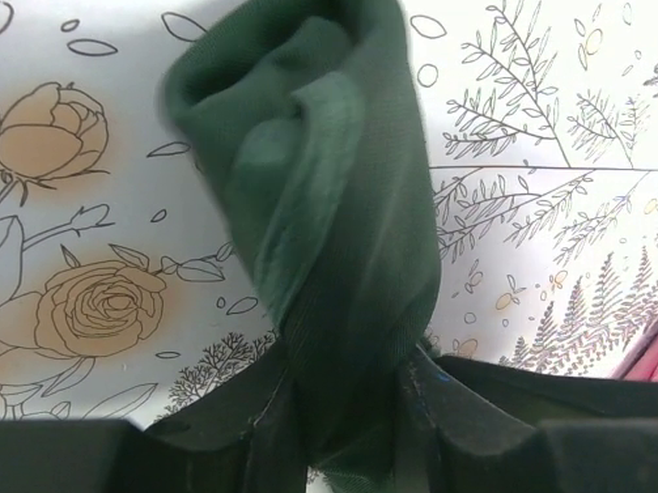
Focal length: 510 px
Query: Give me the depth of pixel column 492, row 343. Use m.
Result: 0.213 m
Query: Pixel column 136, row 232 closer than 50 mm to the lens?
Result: no
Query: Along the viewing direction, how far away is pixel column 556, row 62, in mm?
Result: 147 mm
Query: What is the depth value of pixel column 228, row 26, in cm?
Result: 9.8 cm
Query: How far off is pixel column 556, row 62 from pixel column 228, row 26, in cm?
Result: 9.9 cm
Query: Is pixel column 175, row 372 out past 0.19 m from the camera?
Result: no
